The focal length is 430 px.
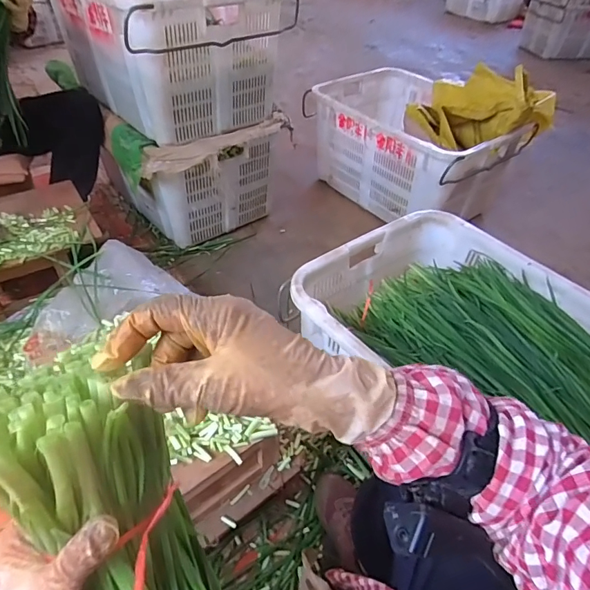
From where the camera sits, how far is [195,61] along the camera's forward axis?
1057 millimetres

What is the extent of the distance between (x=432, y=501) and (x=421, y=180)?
120.4cm

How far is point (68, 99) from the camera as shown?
1.217m

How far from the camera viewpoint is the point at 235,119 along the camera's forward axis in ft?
4.075

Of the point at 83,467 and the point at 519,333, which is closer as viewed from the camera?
the point at 83,467

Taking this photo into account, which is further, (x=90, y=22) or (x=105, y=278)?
(x=90, y=22)

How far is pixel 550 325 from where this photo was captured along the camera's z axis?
0.821 meters

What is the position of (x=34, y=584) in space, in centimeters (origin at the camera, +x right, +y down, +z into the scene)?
(-14.6, 16.2, 23.9)

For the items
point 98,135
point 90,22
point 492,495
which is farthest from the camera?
point 98,135

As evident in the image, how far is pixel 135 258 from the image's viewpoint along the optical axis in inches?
40.58

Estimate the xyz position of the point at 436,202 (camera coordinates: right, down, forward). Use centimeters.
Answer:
(44.3, -28.9, 134.0)

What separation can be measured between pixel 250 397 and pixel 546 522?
188 mm

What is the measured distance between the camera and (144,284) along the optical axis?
3.116ft

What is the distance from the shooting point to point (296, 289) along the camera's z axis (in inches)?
31.40

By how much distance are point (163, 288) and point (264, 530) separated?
560 millimetres

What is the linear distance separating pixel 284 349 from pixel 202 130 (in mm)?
1099

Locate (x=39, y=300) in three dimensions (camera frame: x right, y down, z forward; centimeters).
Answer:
(-59.9, 1.2, 100.1)

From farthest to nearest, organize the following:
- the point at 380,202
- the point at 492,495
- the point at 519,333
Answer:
the point at 380,202
the point at 519,333
the point at 492,495

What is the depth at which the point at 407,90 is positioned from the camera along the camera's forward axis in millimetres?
1671

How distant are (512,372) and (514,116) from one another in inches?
32.19

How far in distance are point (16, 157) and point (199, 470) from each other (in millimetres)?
1126

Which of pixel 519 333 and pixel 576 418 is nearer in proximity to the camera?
pixel 576 418

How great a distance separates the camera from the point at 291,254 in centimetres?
135.7
